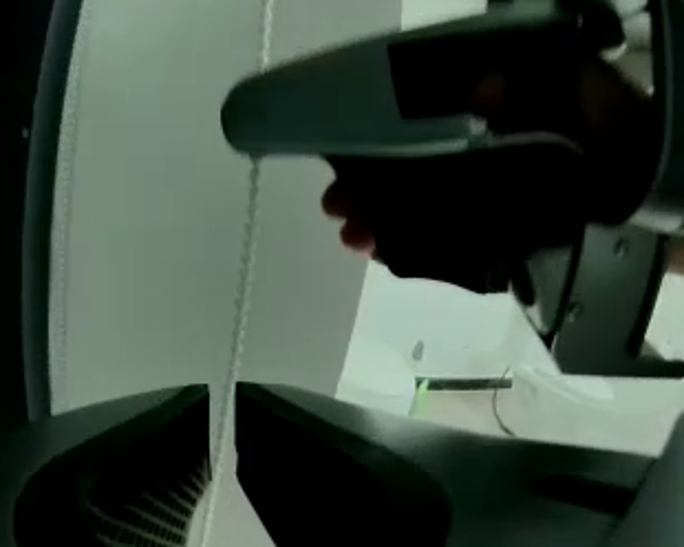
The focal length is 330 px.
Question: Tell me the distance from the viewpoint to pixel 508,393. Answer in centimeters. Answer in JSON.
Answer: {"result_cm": 233.3}

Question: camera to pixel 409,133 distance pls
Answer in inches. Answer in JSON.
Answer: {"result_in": 3.2}

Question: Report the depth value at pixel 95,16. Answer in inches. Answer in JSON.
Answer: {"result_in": 5.6}

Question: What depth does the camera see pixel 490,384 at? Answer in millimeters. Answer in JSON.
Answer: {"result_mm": 2410}

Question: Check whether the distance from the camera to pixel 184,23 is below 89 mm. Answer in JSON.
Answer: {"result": false}

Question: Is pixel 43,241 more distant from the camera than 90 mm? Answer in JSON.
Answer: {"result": true}

